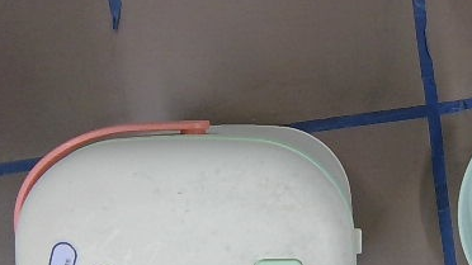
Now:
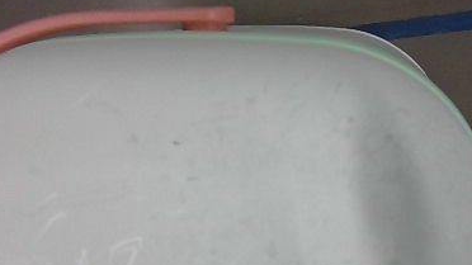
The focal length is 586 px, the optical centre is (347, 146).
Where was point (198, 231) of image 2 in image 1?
[190, 238]
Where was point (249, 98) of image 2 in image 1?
[217, 169]
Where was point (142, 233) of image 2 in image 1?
[160, 240]
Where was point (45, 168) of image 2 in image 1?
[110, 207]
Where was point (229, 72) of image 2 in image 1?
[206, 157]
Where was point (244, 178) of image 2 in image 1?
[214, 210]
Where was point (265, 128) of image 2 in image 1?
[225, 184]
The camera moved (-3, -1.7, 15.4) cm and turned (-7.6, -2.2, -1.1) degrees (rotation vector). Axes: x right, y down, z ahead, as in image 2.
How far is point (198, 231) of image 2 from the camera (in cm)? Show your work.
Same point in image 1: (190, 238)
Lens distortion: small
Corrected for the turn = (190, 238) rotated by (7.6, 2.2, 1.1) degrees = (215, 156)
Shift in y = 156 - 231 = -75 px
Pixels from centre = 156 - 146 = 10 px
Depth = (focal length * move down - pixels from centre * move ahead) / shift = (586 * (-1.7) - 10 * 15.4) / (-75) = (-996.2 - 154) / (-75) = -1150.2 / (-75) = 15.3 cm
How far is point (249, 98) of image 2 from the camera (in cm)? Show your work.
Same point in image 1: (217, 169)
Lens distortion: small
Corrected for the turn = (217, 169) rotated by (7.6, 2.2, 1.1) degrees = (240, 89)
Shift in x = 240 - 249 = -9 px, too small to triangulate
Depth by eye ≈ 15.2 cm
